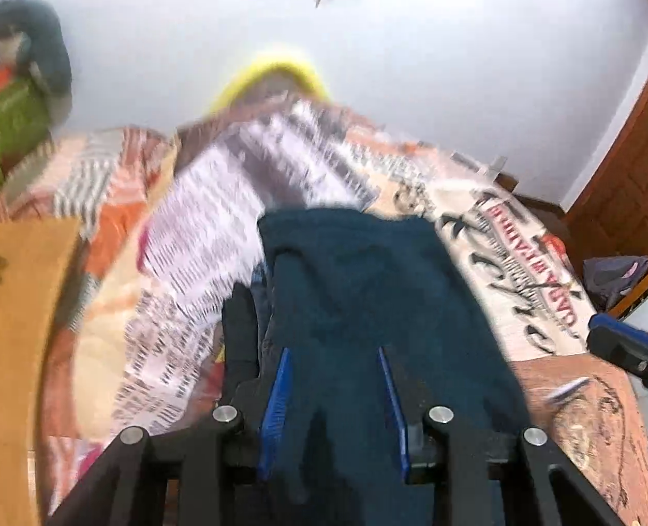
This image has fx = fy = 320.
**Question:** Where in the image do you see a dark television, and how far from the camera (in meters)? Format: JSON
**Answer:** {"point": null, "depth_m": null}

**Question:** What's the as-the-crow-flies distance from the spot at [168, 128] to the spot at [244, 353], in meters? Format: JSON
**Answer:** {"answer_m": 1.160}

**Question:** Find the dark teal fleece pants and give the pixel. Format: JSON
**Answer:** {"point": [366, 303]}

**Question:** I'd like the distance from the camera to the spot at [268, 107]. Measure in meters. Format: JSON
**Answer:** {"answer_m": 0.457}

